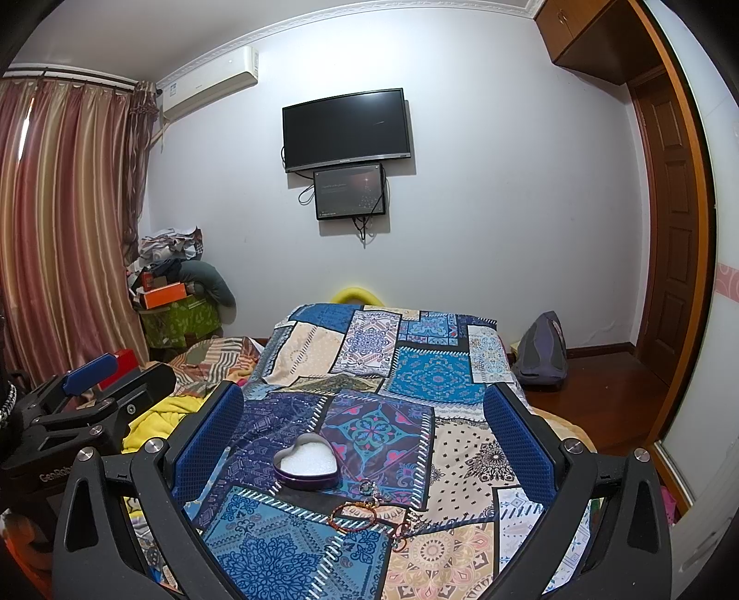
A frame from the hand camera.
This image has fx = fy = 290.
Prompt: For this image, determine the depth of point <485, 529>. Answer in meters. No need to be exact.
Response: 0.23 meters

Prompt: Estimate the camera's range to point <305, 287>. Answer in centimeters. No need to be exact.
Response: 179 centimeters

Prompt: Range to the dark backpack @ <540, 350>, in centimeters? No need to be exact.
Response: 136 centimeters

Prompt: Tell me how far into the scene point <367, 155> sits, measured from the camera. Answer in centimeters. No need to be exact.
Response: 142 centimeters

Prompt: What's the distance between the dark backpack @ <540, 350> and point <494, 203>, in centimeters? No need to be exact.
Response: 88 centimeters

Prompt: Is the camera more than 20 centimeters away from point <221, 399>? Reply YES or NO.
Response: NO

